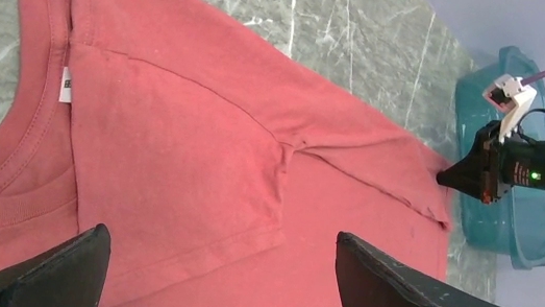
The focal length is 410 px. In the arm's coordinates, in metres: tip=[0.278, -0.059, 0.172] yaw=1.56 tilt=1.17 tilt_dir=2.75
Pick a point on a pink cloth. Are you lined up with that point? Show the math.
Pink cloth: pixel (181, 130)
Where the gripper would land if lowered straight down: (71, 241)
Error right in the picture: about 0.079 m
Error up in the picture: about 0.090 m
Picture right, in the arm's axes = (cos(yaw), sin(yaw)) = (cos(1.56), sin(1.56)) = (0.011, 1.000)
Picture up, in the arm's axes = (-sin(yaw), cos(yaw)) = (-1.000, 0.011)
Move = error right * picture right + error up * picture up = 0.079 * (0.011, 1.000) + 0.090 * (-1.000, 0.011) = (-0.089, 0.080) m
Goal = tip + move = (0.278, -0.059) + (-0.089, 0.080) = (0.189, 0.021) m
Length of the move = sqrt((-0.089)^2 + 0.080^2) = 0.120 m
Lined up (within 0.02 m)? 0.120 >= 0.02, so no
